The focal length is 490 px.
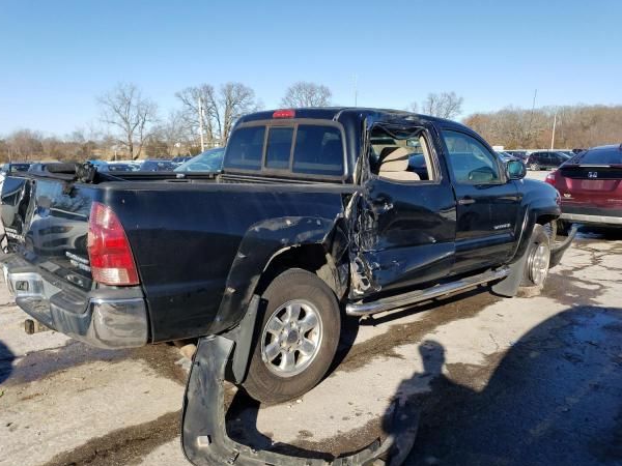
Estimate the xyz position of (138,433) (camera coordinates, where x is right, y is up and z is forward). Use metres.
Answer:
(-1.05, -1.22, 3.00)

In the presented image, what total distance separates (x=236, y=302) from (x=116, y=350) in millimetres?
1845

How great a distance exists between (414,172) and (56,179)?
2970 millimetres

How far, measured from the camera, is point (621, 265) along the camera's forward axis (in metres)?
7.65

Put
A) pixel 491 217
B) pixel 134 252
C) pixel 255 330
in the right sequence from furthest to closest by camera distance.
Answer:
pixel 491 217
pixel 255 330
pixel 134 252

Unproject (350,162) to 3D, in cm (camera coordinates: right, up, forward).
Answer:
(31, 55, 383)

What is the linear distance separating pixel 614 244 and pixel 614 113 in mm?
80231

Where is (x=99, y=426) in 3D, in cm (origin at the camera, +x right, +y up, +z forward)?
(-132, -121, 307)

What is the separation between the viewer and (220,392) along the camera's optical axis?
2861mm

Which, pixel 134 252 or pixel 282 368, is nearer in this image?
pixel 134 252

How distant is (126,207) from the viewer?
101 inches

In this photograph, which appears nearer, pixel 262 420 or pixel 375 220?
pixel 262 420

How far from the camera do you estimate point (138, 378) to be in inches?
147

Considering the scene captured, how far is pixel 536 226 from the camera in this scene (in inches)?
233

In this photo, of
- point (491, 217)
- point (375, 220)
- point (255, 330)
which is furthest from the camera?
point (491, 217)

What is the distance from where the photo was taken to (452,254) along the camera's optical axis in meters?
4.59

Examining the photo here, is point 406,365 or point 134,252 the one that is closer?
point 134,252

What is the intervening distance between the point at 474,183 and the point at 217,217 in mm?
2940

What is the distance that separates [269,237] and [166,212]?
26.6 inches

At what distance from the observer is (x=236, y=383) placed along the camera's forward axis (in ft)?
10.3

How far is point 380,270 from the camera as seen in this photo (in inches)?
153

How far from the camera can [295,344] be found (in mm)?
3420

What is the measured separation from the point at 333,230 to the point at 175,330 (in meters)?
1.27
